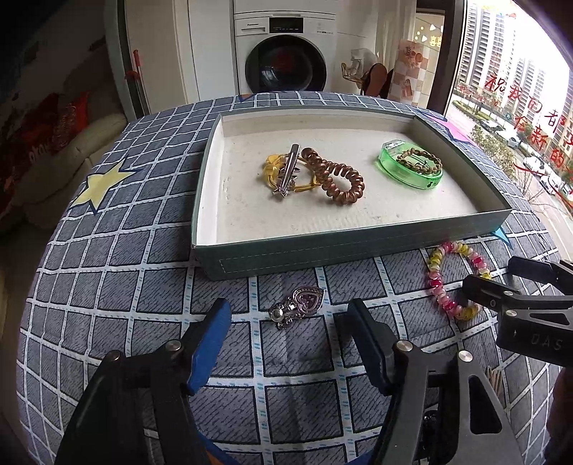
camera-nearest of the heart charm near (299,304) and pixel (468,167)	the heart charm near (299,304)
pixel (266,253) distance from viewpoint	119mm
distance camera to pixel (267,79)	1035mm
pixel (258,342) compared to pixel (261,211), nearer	pixel (258,342)
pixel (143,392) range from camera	86mm
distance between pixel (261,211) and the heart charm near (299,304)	80mm
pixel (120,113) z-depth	790mm
